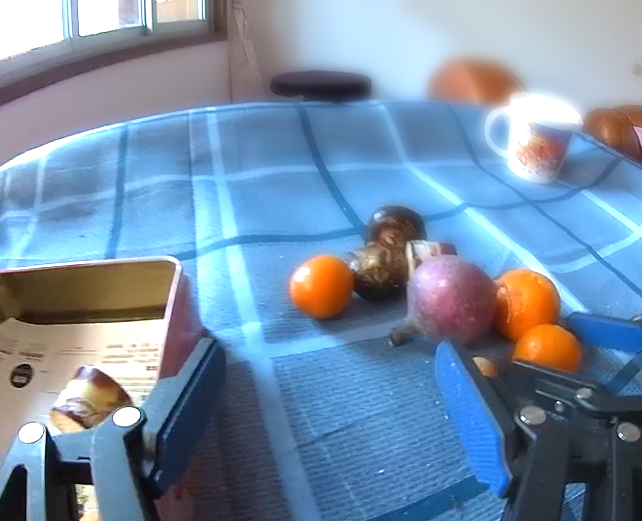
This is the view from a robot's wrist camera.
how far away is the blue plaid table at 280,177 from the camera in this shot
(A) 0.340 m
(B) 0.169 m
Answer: A
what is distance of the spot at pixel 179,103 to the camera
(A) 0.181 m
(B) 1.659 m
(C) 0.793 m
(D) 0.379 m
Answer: B
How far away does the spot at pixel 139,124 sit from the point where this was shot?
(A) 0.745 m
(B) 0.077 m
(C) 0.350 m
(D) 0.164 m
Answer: C
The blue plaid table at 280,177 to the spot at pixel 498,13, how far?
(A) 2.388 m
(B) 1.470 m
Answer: A
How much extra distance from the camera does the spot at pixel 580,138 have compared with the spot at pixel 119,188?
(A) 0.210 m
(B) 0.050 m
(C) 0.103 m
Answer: C
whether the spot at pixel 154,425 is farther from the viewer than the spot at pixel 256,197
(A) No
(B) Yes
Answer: A
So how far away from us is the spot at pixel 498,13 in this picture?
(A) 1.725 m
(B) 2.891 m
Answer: A
